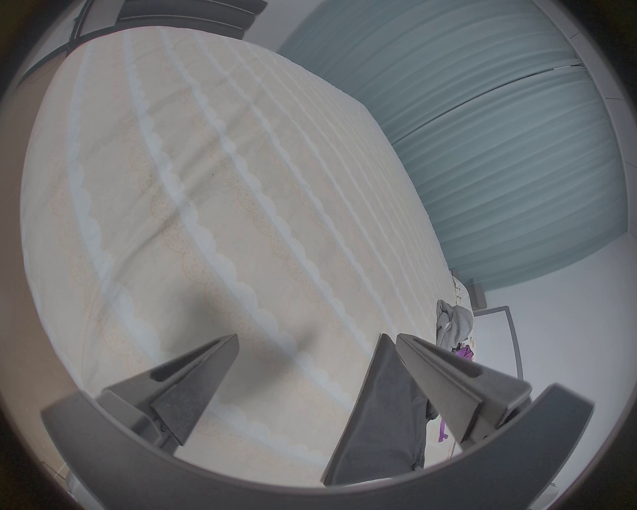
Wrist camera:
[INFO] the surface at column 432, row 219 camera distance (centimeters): 134
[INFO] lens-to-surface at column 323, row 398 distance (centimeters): 15
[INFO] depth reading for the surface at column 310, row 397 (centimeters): 14
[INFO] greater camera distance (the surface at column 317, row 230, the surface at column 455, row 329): surface at column 455, row 329
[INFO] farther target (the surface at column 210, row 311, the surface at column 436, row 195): surface at column 436, row 195
